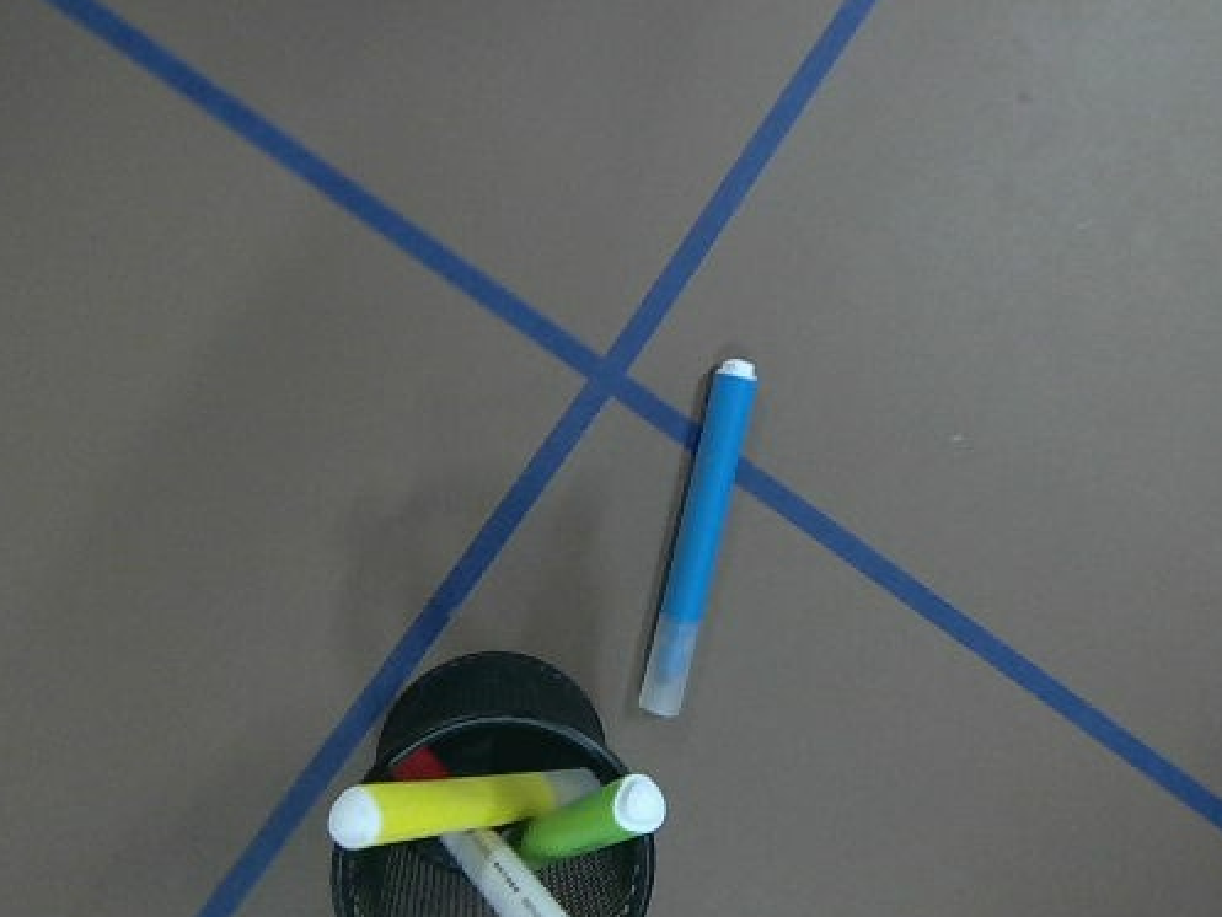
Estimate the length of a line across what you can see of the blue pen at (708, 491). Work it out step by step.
Real size ~ 13.3 cm
Endpoints: (657, 714), (739, 360)
Size in the image = sqrt((739 - 657)**2 + (714 - 360)**2) = 363 px
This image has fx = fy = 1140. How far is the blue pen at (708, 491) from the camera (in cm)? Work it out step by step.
Depth = focal length * real size / size in the image = 1140 * 13.3 / 363 = 41.8 cm
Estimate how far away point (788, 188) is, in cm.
43.4
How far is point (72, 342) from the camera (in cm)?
39.3
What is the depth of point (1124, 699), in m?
0.456
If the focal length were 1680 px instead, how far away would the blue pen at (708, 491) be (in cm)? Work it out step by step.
Depth = focal length * real size / size in the image = 1680 * 13.3 / 363 = 61.6 cm
